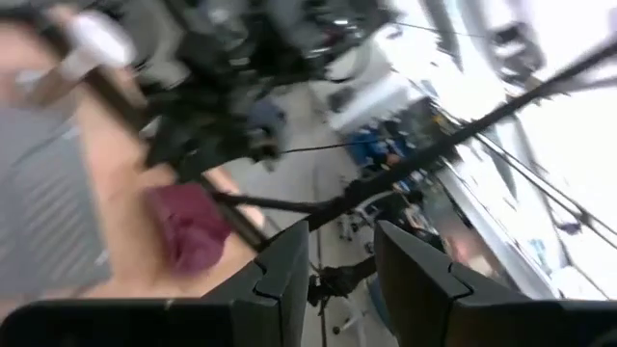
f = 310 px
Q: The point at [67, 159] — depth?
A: About 0.372 m.
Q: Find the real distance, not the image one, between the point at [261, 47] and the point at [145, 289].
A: About 0.447 m.
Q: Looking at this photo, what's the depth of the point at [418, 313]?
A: About 0.072 m.
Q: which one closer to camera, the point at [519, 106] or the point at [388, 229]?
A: The point at [388, 229].
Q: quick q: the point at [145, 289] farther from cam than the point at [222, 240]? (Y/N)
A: N.
